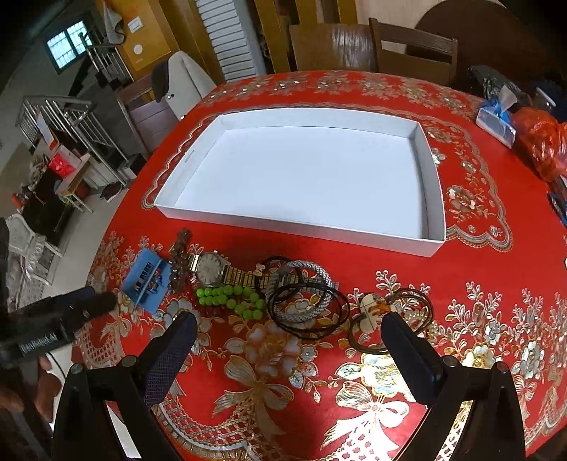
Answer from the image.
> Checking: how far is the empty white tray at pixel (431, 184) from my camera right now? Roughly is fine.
201mm
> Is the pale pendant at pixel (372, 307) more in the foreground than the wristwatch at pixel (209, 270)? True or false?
True
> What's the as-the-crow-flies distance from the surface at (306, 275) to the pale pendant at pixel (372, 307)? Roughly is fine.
68mm
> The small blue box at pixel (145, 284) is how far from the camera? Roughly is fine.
199mm
